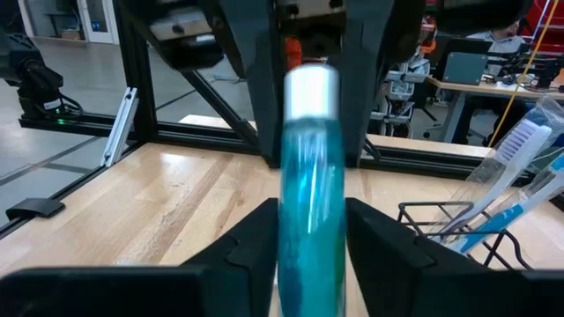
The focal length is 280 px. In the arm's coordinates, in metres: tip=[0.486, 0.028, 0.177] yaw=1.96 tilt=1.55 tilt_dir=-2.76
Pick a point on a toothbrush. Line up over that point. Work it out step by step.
Toothbrush: pixel (498, 223)
Spot straight below the gripper: (310, 207)
Offset right in the picture ≈ 0.157 m
Offset up in the picture ≈ 0.086 m (measured parallel to the ground, though from here the point appears below the landing spot)
Picture right, in the arm's axes = (cos(yaw), sin(yaw)) = (cos(1.96), sin(1.96)) = (-0.379, 0.925)
Picture up, in the arm's axes = (-sin(yaw), cos(yaw)) = (-0.925, -0.379)
Move = offset right × picture right + offset up × picture up = 0.157 × (-0.379, 0.925) + 0.086 × (-0.925, -0.379) = (-0.139, 0.113) m
Goal = tip + move = (0.486, 0.028) + (-0.139, 0.113) = (0.347, 0.141) m
Length of the move = √((-0.139)² + 0.113²) = 0.179 m
Lined up to begin with (within 0.02 m)? 0.179 ≥ 0.02, so no
